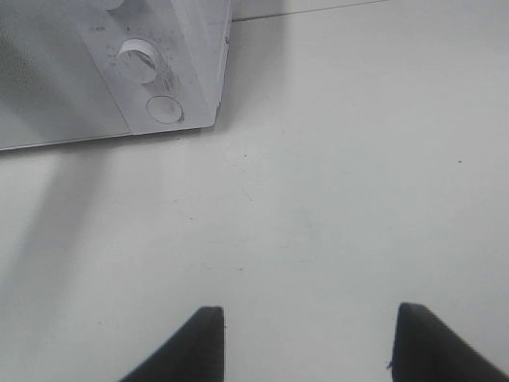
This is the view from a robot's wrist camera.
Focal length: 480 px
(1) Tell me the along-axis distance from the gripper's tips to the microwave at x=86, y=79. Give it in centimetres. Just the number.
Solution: 39.6
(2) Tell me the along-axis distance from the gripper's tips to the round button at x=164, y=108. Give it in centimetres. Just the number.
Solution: 41.5
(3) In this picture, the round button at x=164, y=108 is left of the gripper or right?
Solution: left
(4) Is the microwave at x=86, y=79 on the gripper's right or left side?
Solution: left
